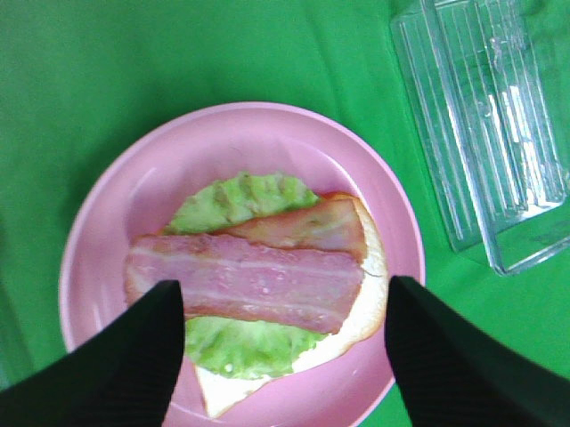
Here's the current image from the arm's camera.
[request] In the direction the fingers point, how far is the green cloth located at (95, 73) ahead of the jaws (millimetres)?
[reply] 147 millimetres
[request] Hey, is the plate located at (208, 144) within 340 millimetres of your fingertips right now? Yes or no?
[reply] Yes
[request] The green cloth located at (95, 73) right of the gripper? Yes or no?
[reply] No
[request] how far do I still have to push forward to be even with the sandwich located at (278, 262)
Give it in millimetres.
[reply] 113 millimetres
